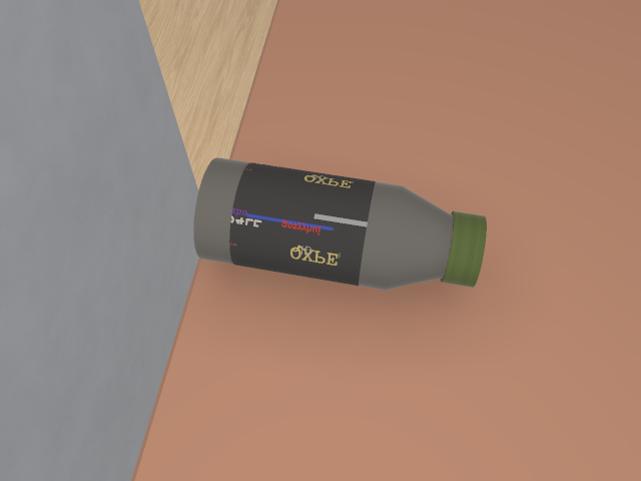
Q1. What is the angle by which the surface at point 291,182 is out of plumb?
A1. 76 deg

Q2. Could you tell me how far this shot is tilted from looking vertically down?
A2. 30 deg

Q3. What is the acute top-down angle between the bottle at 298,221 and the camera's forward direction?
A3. 78 deg

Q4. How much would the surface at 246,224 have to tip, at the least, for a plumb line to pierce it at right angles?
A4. 41 deg

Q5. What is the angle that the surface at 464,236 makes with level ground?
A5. 11 deg

